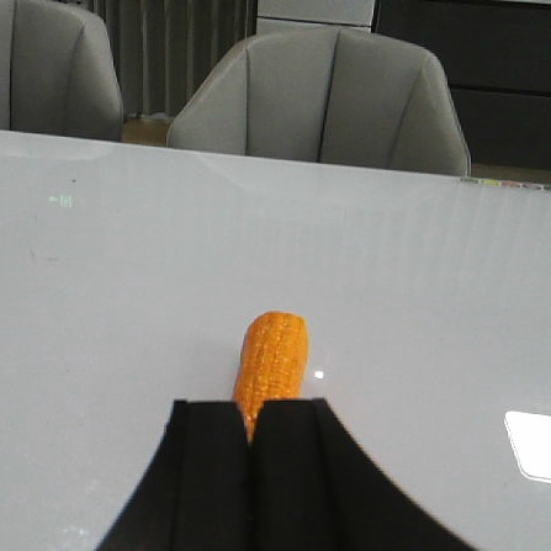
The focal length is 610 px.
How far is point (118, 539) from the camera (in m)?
0.076
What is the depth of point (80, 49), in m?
1.094
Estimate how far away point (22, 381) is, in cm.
41.0
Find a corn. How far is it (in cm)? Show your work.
Location: (275, 345)
Edge pixels: (240, 371), (300, 382)
Span in the image = sqrt((300 - 240)^2 + (382 - 371)^2) = 61 px
True span: about 3.8 cm
Distance from the camera = focal length * true span / span in the image = 610 * 3.8 / 61 = 38.0 cm
